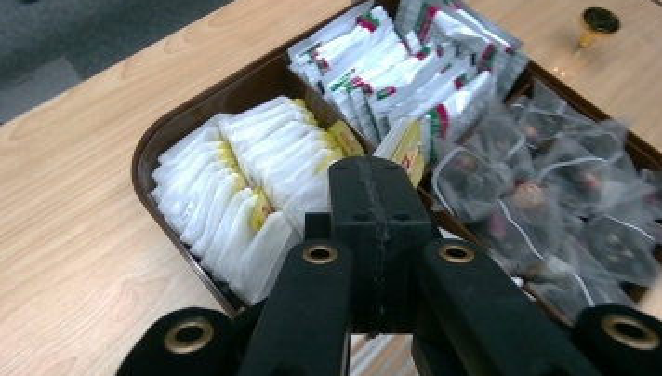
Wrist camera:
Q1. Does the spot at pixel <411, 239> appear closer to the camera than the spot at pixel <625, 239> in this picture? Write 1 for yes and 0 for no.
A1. 1

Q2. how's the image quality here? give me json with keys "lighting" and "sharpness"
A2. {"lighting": "bright enough to see clearly", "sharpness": "slightly soft"}

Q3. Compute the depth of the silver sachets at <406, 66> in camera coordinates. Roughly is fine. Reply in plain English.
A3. The camera depth at the silver sachets at <406, 66> is 272 mm.

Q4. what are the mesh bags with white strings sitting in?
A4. they're in a compartment of the brown tray.

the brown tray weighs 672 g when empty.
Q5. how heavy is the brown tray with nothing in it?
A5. 672 g

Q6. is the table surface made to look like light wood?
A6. yes, it has a light wood grain look.

